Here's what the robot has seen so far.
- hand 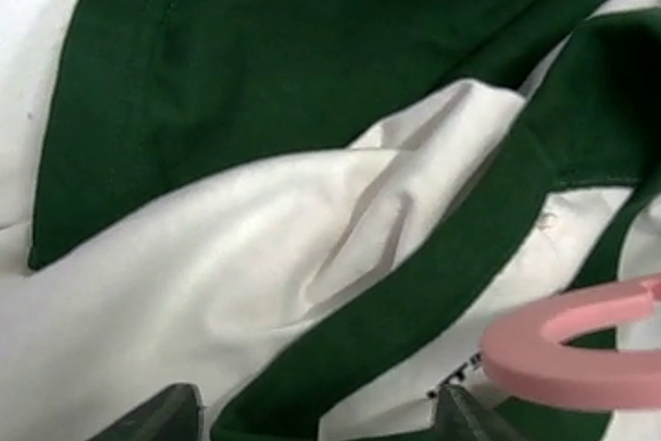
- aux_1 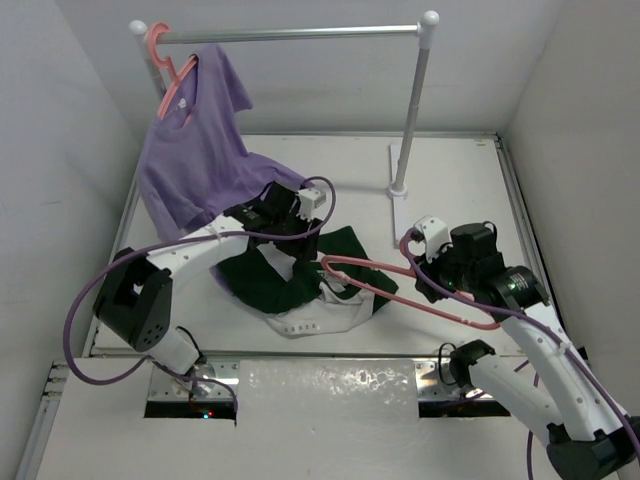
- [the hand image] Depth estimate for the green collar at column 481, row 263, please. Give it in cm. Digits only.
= 19.2
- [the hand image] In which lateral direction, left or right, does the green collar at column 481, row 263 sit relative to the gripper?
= right
